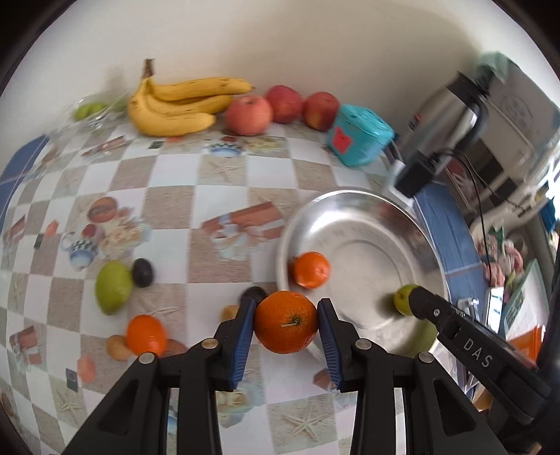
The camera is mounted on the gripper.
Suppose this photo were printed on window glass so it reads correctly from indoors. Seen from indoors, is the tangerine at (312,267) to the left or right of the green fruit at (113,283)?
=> Right.
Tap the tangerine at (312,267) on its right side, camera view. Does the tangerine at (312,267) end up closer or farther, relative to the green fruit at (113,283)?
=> Closer.
